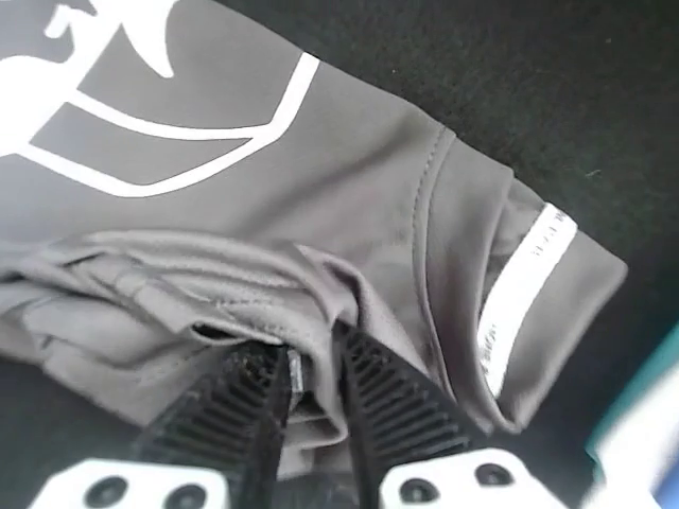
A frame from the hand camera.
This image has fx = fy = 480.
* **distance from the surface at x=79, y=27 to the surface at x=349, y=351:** 12.2 cm.
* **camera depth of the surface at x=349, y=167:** 15.3 cm.
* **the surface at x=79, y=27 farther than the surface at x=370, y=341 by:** 2.4 cm.
